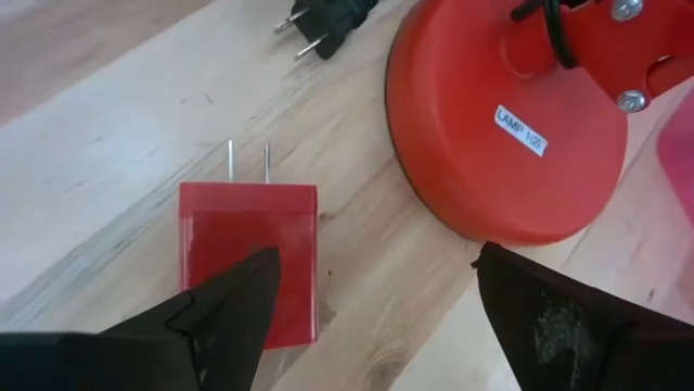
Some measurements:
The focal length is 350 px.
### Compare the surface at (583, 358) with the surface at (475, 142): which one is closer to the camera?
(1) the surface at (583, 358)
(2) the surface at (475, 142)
1

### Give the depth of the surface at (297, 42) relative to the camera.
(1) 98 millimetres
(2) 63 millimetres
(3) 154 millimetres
3

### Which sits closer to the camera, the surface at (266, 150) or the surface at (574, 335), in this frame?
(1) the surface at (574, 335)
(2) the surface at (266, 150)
1

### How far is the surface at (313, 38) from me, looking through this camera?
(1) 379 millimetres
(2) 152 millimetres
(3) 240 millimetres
2

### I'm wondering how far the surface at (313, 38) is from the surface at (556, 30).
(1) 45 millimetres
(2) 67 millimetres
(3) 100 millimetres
3

